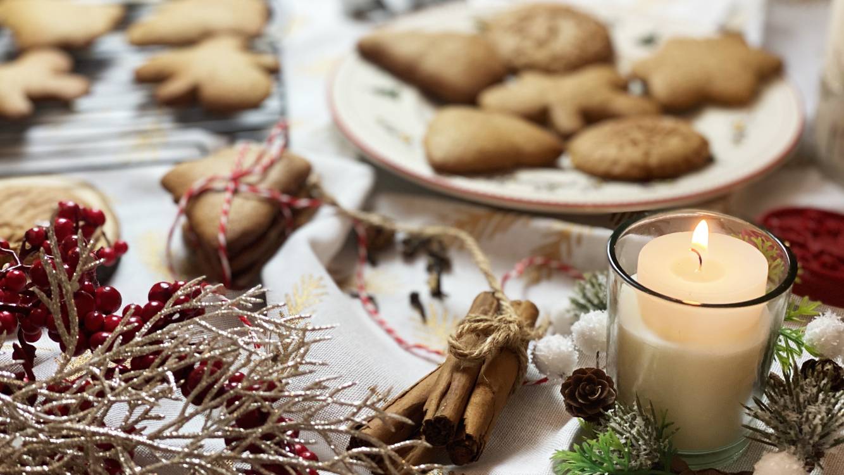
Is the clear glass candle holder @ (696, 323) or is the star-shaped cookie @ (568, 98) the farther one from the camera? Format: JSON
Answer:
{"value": "star-shaped cookie"}
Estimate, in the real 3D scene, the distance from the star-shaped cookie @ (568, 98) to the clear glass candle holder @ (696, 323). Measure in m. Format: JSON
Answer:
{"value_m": 0.301}
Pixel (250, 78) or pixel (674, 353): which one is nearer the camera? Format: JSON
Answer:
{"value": "pixel (674, 353)"}
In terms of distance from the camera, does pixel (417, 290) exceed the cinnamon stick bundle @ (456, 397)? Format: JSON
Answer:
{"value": true}
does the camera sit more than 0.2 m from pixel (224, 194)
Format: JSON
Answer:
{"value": true}
